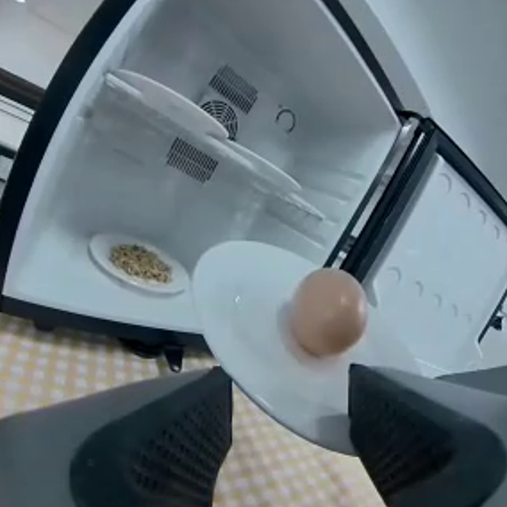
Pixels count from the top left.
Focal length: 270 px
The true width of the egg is 36 mm.
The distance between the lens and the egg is 118 mm.
